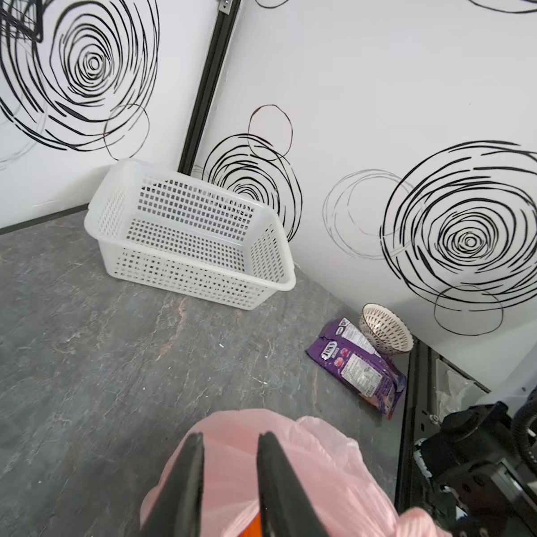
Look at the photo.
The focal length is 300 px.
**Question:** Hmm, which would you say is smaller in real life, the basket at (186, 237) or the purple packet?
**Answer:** the purple packet

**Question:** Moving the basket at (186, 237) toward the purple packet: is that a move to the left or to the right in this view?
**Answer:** right

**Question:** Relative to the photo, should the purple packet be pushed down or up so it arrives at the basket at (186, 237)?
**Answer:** up

